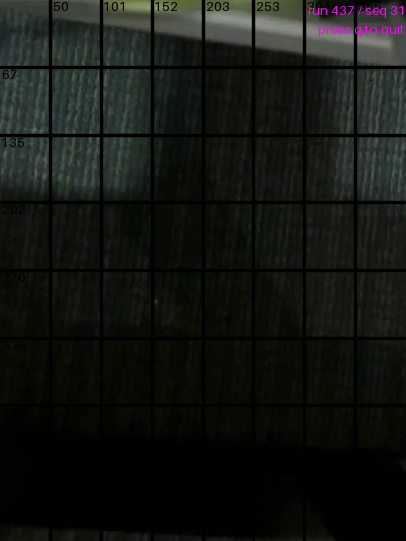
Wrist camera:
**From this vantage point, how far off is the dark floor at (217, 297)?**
Roughly 99.2 centimetres.

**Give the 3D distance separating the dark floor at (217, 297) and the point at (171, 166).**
My estimate is 14.9 centimetres.

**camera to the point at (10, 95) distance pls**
It's roughly 96.1 centimetres from the lens.

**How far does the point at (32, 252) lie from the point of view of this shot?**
That's 97.3 centimetres.

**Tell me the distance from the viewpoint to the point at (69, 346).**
98.3 centimetres from the camera.

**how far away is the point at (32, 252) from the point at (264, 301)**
Roughly 25.2 centimetres.

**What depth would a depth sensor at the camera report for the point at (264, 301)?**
Depth: 99.6 centimetres.

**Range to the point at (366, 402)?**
Looks like 101.3 centimetres.

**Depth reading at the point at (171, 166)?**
Somewhere near 97.7 centimetres.

